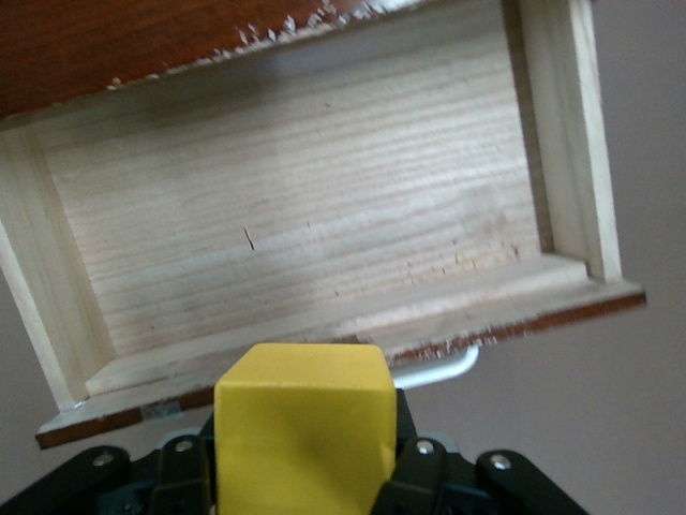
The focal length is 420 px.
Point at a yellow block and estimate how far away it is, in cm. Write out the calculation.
Position in the image: (306, 410)
Opposite edges: (214, 429), (394, 429)
Apparent size = 394 - 214 = 180 px
Physical size ≈ 4.9 cm
Distance from the camera = focal length · physical size / apparent size = 420 · 4.9 / 180 = 11.4 cm
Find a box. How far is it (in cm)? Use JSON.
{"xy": [387, 181], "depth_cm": 26.3}
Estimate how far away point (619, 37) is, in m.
0.35
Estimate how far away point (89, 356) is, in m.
0.25
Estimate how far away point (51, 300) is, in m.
0.23
